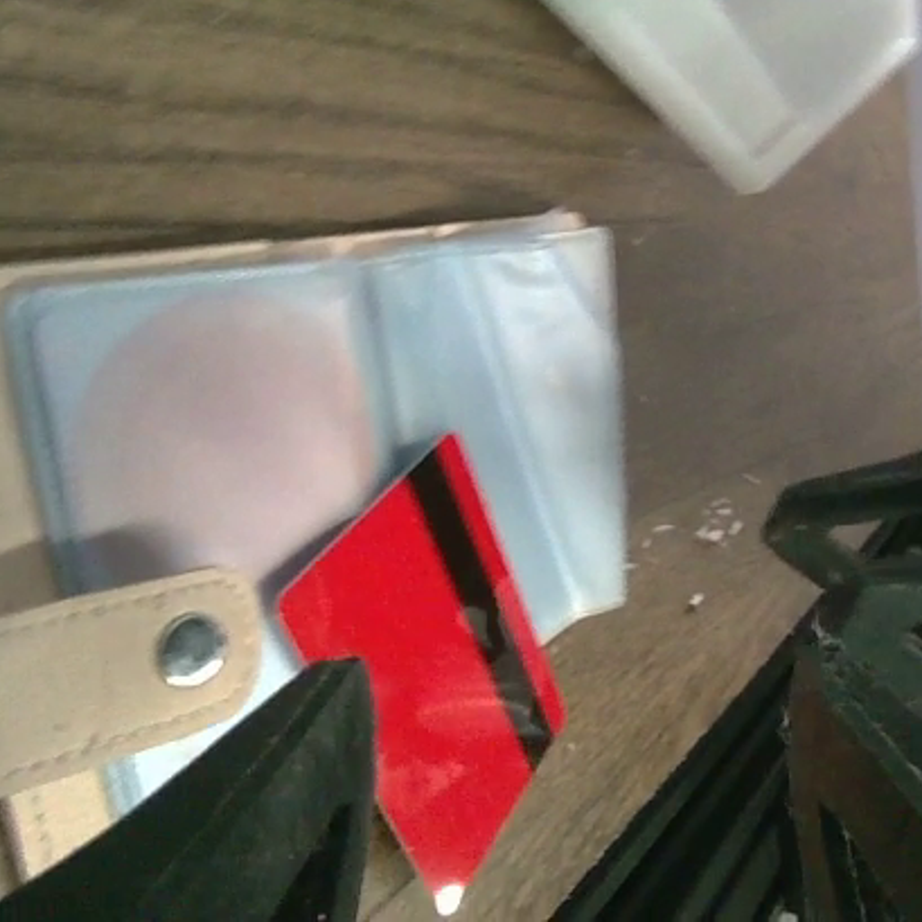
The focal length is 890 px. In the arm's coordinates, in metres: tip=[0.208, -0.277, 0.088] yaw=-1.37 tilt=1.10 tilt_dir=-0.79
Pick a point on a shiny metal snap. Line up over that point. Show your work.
Shiny metal snap: pixel (194, 641)
Going straight down, the gripper lands at: (231, 652)
Error right in the image: about -0.006 m
Error up in the image: about 0.002 m
Image right, in the arm's axes = (cos(yaw), sin(yaw)) = (cos(-1.37), sin(-1.37)) = (0.199, -0.980)
Image up, in the arm's axes = (-sin(yaw), cos(yaw)) = (0.980, 0.199)
Move = error right * image right + error up * image up = -0.006 * (0.199, -0.980) + 0.002 * (0.980, 0.199) = (0.001, 0.006) m
Goal = tip + move = (0.208, -0.277) + (0.001, 0.006) = (0.209, -0.271) m
Length of the move = sqrt(0.001^2 + 0.006^2) = 0.006 m
Lined up already (within 0.02 m)? 0.006 < 0.02, so yes
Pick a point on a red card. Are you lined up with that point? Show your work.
Red card: pixel (411, 594)
Going straight down, the gripper lands at: (231, 652)
Error right in the image: about 0.047 m
Error up in the image: about 0.002 m
Image right, in the arm's axes = (cos(yaw), sin(yaw)) = (cos(-1.37), sin(-1.37)) = (0.199, -0.980)
Image up, in the arm's axes = (-sin(yaw), cos(yaw)) = (0.980, 0.199)
Move = error right * image right + error up * image up = 0.047 * (0.199, -0.980) + 0.002 * (0.980, 0.199) = (0.011, -0.046) m
Goal = tip + move = (0.208, -0.277) + (0.011, -0.046) = (0.219, -0.323) m
Length of the move = sqrt(0.011^2 + (-0.046)^2) = 0.047 m
Lined up (within 0.02 m)? 0.047 >= 0.02, so no
